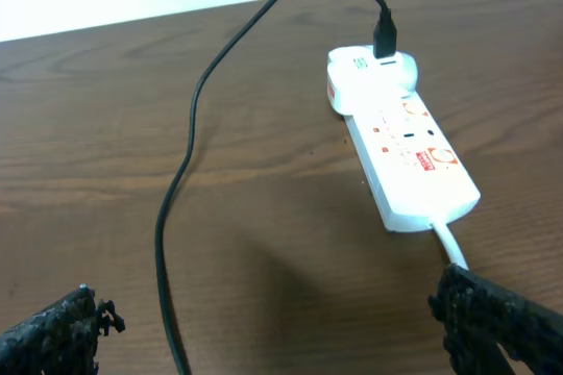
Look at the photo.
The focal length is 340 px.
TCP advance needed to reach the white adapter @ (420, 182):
139 mm
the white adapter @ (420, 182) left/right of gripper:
right
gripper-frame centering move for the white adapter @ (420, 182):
right by 112 mm / down by 22 mm
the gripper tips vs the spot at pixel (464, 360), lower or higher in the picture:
higher
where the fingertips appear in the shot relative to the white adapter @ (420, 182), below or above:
below
